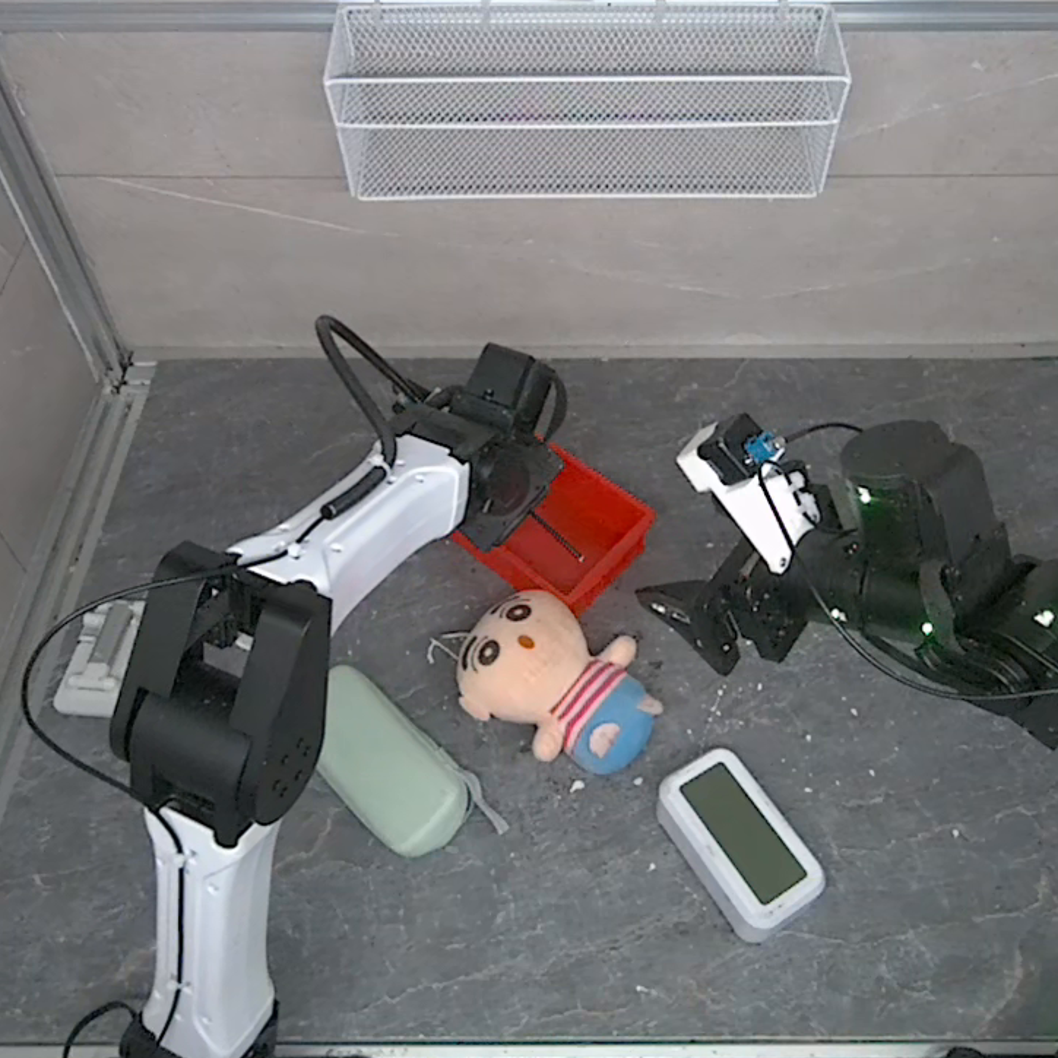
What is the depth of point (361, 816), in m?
0.873
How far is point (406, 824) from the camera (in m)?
0.868
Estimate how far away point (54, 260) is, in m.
1.125
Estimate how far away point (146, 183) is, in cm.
109.4
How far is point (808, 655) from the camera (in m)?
0.992
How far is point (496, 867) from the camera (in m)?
0.863
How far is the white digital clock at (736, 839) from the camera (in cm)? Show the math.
Opposite edges: (677, 755), (795, 923)
Real size ≈ 15.2 cm
Size in pixels = sqrt((795 - 677)^2 + (923 - 755)^2) = 205 px
Focal length ≈ 1060 px
Depth = focal length * real size / size in pixels = 1060 * 15.2 / 205 = 78.6 cm
